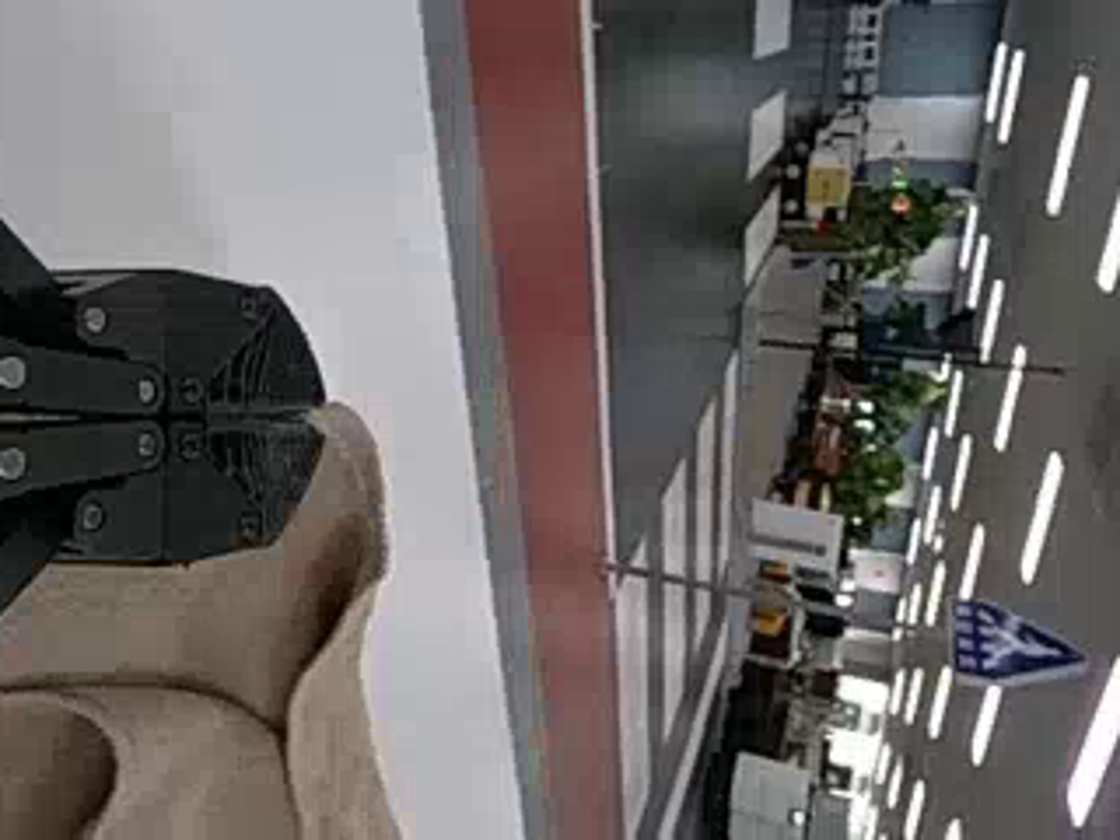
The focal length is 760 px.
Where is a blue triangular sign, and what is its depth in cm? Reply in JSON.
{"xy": [1013, 656], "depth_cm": 294.1}
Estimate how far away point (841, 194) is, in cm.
810.3
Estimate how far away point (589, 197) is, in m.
2.973
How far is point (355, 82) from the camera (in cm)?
40.1
